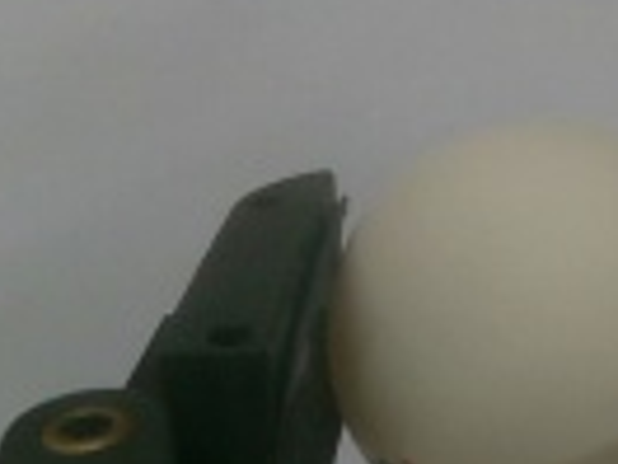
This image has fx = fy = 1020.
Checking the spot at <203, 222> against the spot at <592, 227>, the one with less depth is the spot at <592, 227>.
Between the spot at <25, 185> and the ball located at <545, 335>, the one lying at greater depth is the spot at <25, 185>.
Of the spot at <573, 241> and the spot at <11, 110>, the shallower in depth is the spot at <573, 241>.
